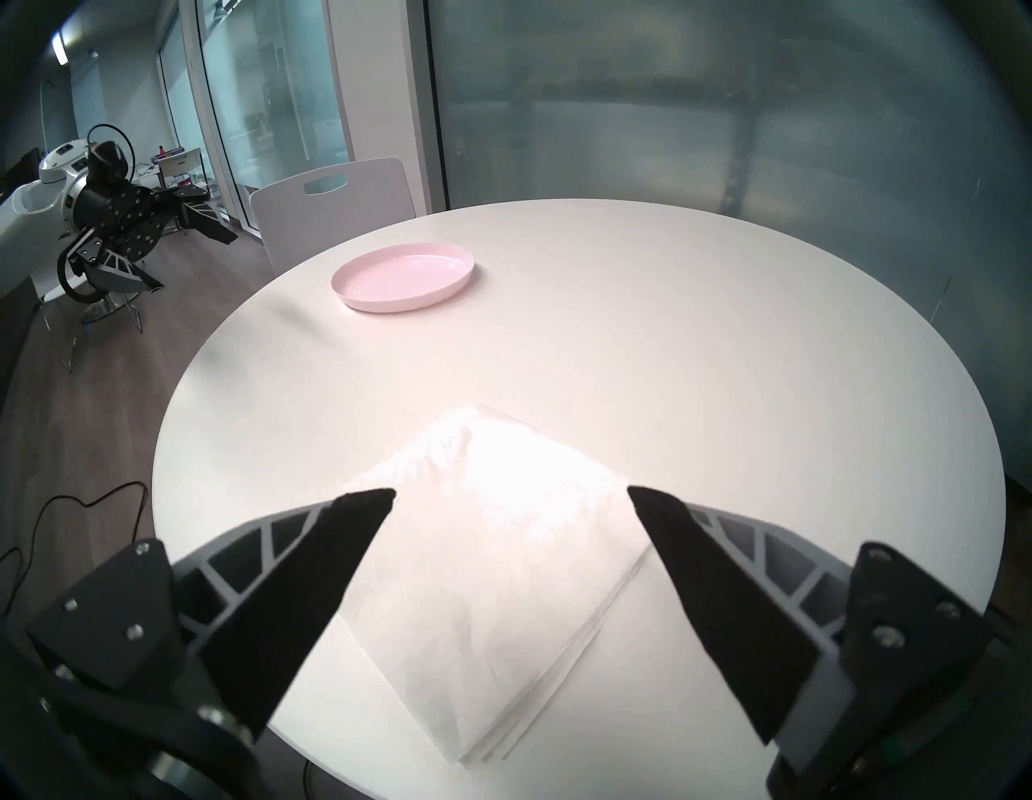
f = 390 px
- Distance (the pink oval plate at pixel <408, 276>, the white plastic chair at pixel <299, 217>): 71 cm
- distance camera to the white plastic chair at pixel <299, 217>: 100 cm
